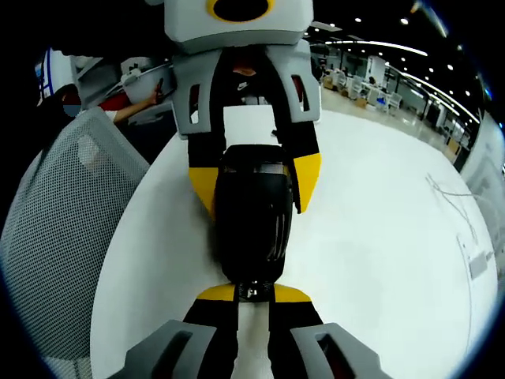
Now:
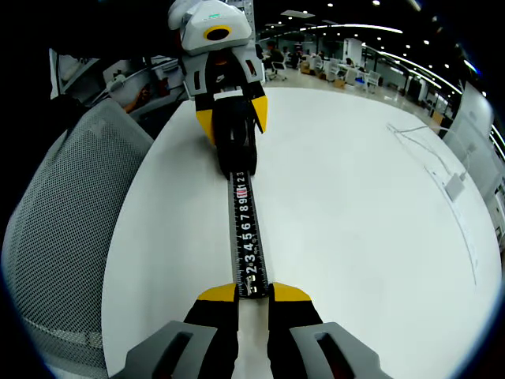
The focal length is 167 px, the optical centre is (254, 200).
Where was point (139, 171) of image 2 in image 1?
[125, 216]
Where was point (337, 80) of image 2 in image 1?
[359, 98]
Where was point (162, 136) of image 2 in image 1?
[160, 163]
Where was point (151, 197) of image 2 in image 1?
[135, 270]
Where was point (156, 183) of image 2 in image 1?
[142, 249]
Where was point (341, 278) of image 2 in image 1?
out of view
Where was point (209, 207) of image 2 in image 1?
hidden
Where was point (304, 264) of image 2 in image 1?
out of view
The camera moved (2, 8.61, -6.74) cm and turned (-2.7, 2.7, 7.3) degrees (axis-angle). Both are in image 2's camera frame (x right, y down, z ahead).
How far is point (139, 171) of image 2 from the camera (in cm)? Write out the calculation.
Same point in image 1: (125, 216)
Lens distortion: too large to triangulate
Depth ≈ 23.6 cm
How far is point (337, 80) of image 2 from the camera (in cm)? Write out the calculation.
Same point in image 1: (359, 98)
Lens distortion: too large to triangulate
Depth ≈ 291.3 cm
